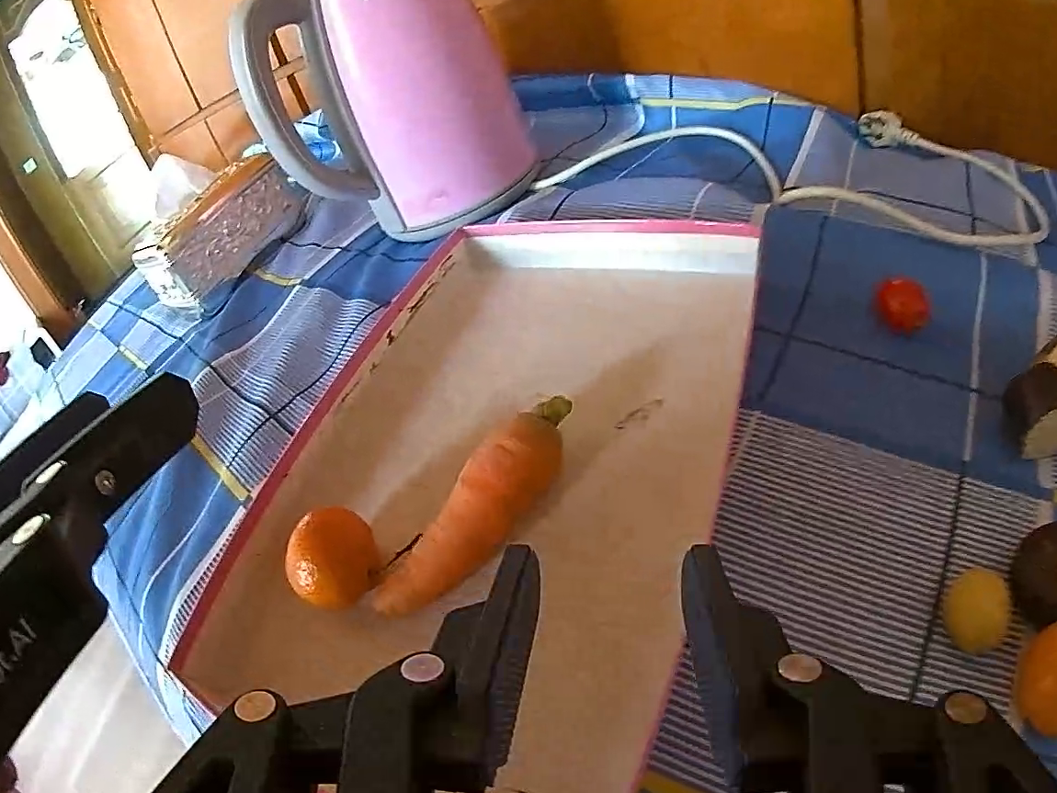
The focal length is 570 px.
If the camera image were flipped horizontally, on which side of the carrot would the yellowish fruit at (x=976, y=603) appear, right or left? -> left
If the round orange fruit at (x=333, y=561) is struck on the side facing away from the small red tomato at (x=904, y=309), which way does it get knocked from the camera's view, right or left? -> right
If the image is turned a quarter turn clockwise, does the round orange fruit at (x=333, y=561) end up higher or lower than the carrot? -> higher
If this were one lens of a stereo pair, which would show the smaller disparity between left and right images: the small red tomato at (x=904, y=309) or the yellowish fruit at (x=976, y=603)? -> the small red tomato
